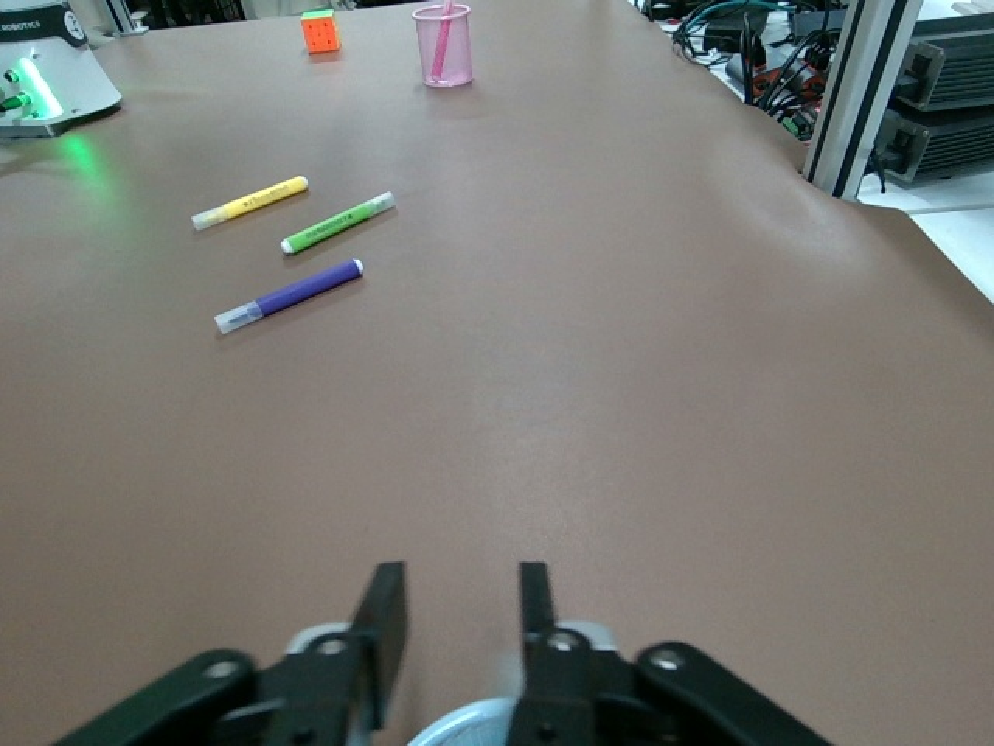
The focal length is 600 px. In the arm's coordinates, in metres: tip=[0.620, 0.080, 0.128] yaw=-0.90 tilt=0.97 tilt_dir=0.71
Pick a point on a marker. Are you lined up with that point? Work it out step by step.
Marker: at (344, 272)
Going straight down, the gripper lands: below the picture
Gap right in the picture ≈ -0.130 m
Gap up in the picture ≈ 0.374 m
Picture right, in the arm's axes = (cos(yaw), sin(yaw)) = (cos(-0.90), sin(-0.90)) = (0.622, -0.783)
Picture up, in the arm's axes = (-sin(yaw), cos(yaw)) = (0.783, 0.622)
Move = gap right * picture right + gap up * picture up = -0.130 * (0.622, -0.783) + 0.374 * (0.783, 0.622) = (0.212, 0.334) m
Target = tip + move = (0.620, 0.080) + (0.212, 0.334) = (0.832, 0.414) m
Length of the move = sqrt(0.212^2 + 0.334^2) = 0.396 m
Lined up (within 0.02 m)? 0.396 >= 0.02, so no
